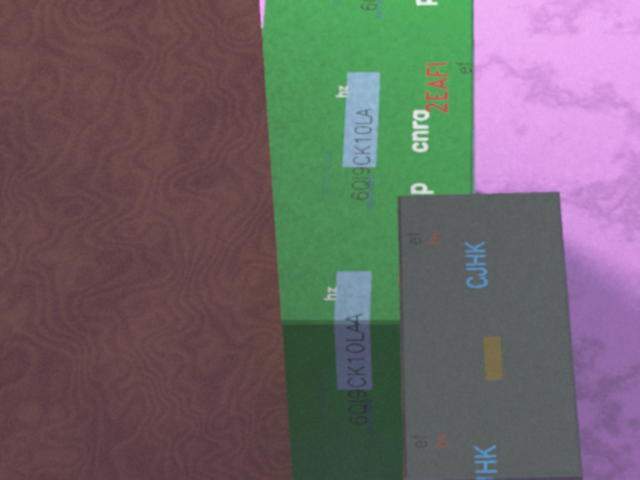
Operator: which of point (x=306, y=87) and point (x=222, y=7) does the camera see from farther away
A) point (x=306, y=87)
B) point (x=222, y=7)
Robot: A
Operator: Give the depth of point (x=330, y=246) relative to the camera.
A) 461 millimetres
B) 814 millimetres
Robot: B
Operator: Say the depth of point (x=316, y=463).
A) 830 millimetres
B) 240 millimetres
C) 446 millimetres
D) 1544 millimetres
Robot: A
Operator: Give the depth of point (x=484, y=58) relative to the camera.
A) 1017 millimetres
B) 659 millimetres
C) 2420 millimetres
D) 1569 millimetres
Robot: A
